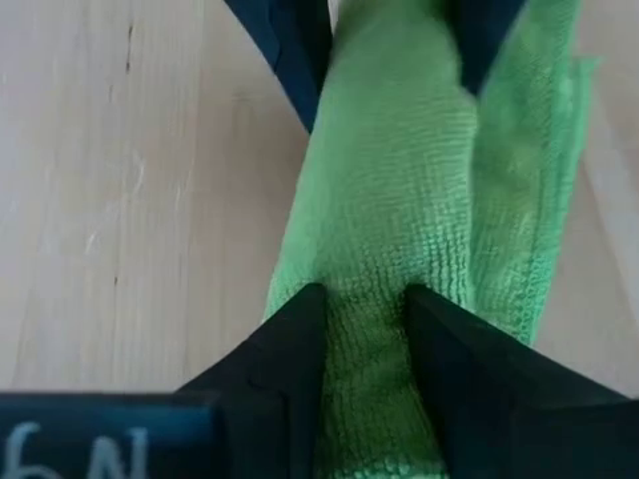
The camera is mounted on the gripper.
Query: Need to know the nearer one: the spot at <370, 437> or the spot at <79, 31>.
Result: The spot at <370, 437>.
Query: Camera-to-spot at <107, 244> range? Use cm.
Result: Approximately 12.9 centimetres.
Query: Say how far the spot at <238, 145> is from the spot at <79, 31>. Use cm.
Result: Approximately 8.0 centimetres.
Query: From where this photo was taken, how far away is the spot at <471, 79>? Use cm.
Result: Approximately 10.9 centimetres.
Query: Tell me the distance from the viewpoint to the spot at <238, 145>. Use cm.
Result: Approximately 14.1 centimetres.
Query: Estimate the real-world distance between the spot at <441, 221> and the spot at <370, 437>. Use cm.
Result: Approximately 4.8 centimetres.
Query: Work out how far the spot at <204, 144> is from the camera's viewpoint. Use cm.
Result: Approximately 14.1 centimetres.
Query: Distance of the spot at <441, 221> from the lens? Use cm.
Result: Approximately 9.8 centimetres.
